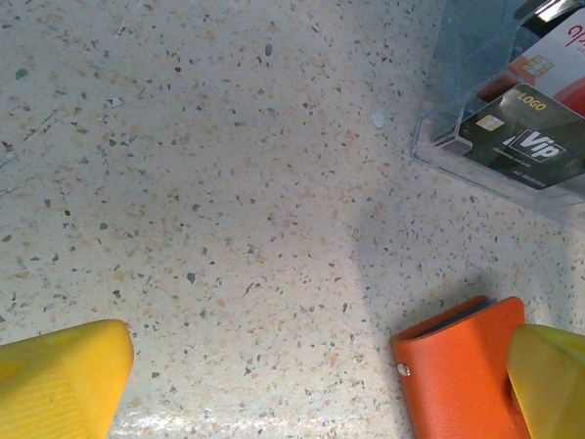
Q1. If the items were numbered upward starting from the bottom of the picture, which of the card at [526, 137] or the orange wallet at [451, 358] gets the smaller number?
[A] the orange wallet
[B] the card
A1. [A]

Q2. Would a line sliding down from the top of the photo reach the orange wallet at [451, 358] before the card at [526, 137]?
[A] no
[B] yes
A2. [A]

